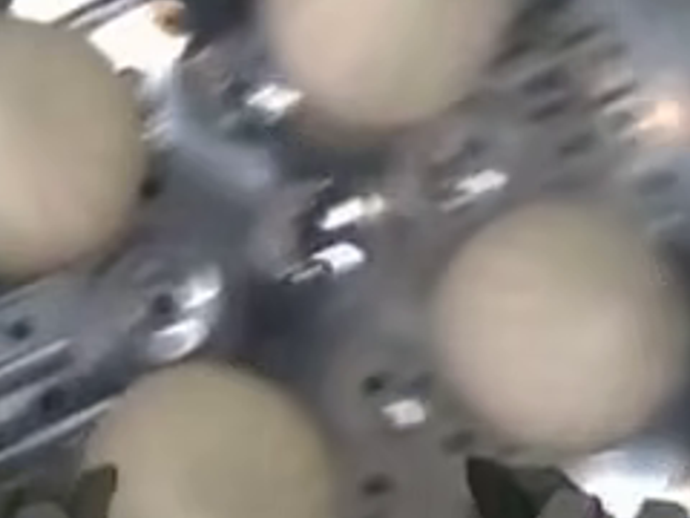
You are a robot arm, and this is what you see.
the spot at pixel column 280, row 384 camera depth (centimeters): 29
the spot at pixel column 110, row 162 depth (from camera) (centimeters): 27
the spot at pixel column 280, row 384 → the spot at pixel column 110, row 162 length (centimeters): 8
farther object (the spot at pixel column 495, row 119 | the spot at pixel column 288, row 496): spot at pixel column 495, row 119
